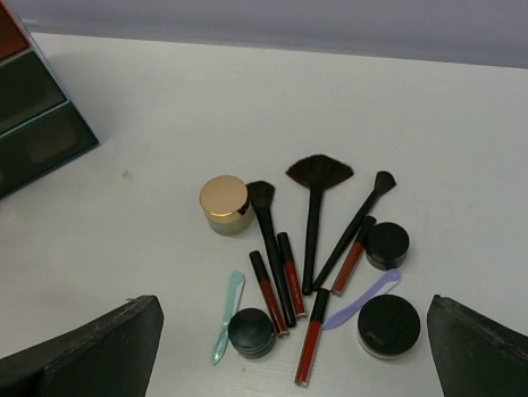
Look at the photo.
Input: With the gripper held still, toward which side of the image should the makeup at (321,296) be moved to come in line with it?
Output: Left
Input: Pretend the robot grabs the gold-lidded jar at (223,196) and brings it to the makeup. Does the gripper carry it left or right in the frame?
Output: Right
Input: The gold-lidded jar stays where it is. Does the makeup need to move up or down in the image to get there?
Output: Up
